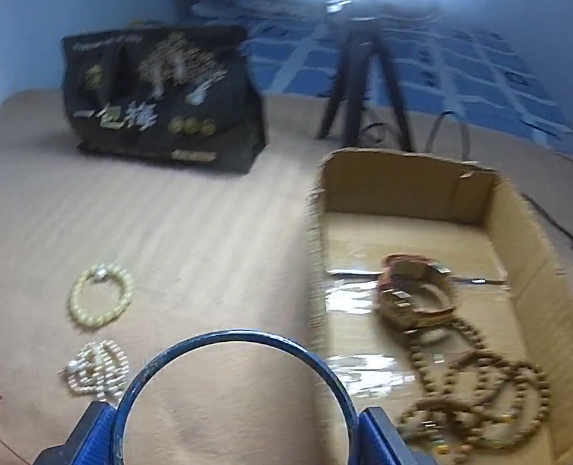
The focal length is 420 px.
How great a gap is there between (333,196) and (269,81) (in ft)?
1.238

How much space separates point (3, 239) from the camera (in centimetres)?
34.9

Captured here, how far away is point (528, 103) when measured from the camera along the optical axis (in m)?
0.712

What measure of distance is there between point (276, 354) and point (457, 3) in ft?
5.091

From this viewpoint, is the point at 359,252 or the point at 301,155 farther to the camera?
the point at 301,155

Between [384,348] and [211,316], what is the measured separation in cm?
12.3

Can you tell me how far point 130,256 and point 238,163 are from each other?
0.152 m

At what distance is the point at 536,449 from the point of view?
203 mm

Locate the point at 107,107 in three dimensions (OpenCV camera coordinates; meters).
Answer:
(-0.198, -0.150, 0.428)

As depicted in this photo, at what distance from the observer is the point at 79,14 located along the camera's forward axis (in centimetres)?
73.6

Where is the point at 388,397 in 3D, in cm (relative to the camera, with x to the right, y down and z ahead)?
(6.5, 9.8, 23.5)

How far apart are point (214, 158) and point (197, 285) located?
16.3cm

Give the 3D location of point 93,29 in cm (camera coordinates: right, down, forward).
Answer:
(-41.5, -48.5, 79.7)

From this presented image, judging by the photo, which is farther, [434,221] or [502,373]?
[434,221]

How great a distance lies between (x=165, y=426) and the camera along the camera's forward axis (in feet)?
0.726

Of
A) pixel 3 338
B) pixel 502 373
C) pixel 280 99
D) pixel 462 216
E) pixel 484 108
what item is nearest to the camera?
pixel 502 373

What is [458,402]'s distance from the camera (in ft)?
0.704

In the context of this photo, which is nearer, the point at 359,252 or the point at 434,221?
the point at 359,252

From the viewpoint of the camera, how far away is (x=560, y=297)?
242 millimetres

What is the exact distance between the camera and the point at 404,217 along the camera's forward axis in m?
0.373

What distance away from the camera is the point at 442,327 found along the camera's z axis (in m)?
0.279

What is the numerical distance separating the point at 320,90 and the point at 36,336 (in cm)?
54.5

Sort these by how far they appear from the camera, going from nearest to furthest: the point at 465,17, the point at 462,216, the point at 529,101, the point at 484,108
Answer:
the point at 462,216 → the point at 484,108 → the point at 529,101 → the point at 465,17
